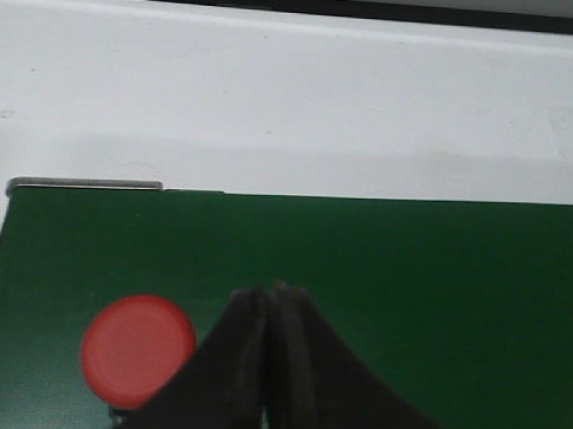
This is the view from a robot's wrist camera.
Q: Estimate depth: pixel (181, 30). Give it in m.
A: about 0.442 m
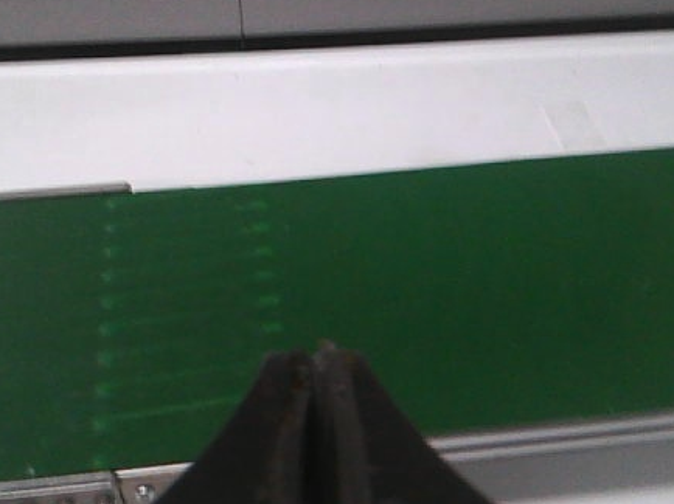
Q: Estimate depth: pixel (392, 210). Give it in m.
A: about 0.387 m
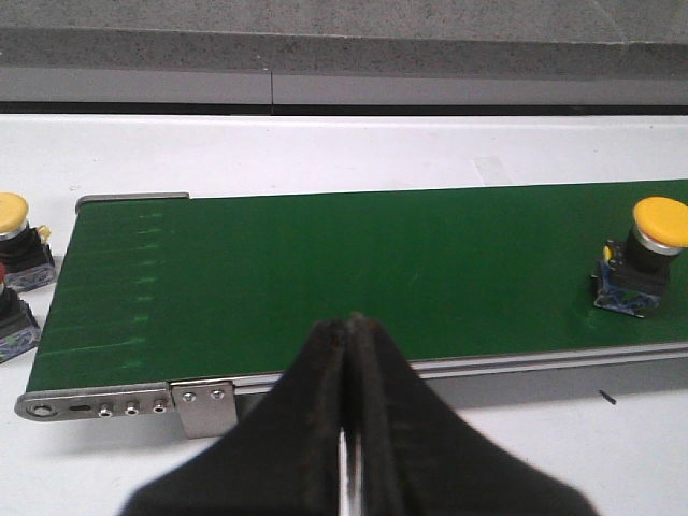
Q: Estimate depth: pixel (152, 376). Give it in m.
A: about 0.295 m
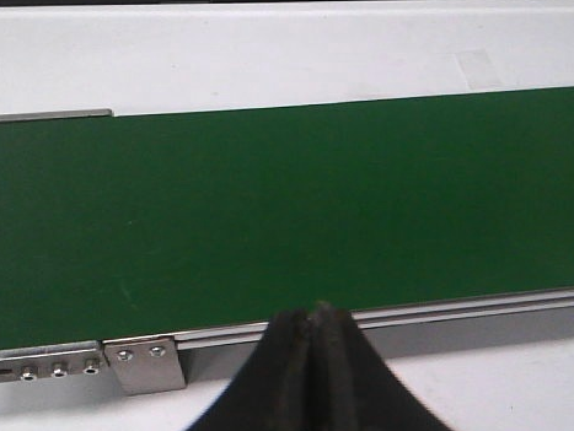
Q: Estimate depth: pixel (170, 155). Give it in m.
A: about 0.364 m
